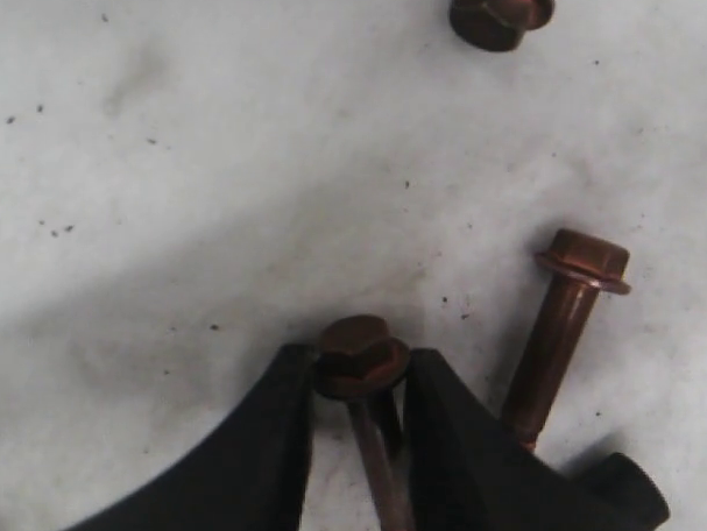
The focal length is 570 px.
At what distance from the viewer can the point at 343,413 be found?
117mm

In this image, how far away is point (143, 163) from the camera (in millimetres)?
94

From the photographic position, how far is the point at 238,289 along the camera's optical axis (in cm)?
10.3

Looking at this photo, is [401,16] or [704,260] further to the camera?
[704,260]

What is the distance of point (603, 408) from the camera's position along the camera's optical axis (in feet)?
0.428

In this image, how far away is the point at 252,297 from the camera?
0.342ft

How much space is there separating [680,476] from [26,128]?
6.16 inches

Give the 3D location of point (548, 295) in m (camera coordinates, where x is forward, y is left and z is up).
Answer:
(0.116, -0.039, -0.006)

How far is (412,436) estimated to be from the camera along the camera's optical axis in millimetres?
109

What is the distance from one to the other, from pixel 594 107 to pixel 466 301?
4.5 cm

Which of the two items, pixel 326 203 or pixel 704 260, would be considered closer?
pixel 326 203

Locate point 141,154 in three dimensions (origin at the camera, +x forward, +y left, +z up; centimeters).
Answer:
(9.3, 3.5, 1.8)

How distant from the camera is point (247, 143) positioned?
0.318 feet

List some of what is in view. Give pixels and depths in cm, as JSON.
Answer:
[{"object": "bolt", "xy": [359, 355], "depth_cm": 10.3}]

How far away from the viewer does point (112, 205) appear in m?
0.095

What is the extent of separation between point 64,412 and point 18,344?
15 mm

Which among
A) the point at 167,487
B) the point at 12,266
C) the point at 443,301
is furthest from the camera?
the point at 443,301

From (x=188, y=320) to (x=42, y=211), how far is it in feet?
0.096
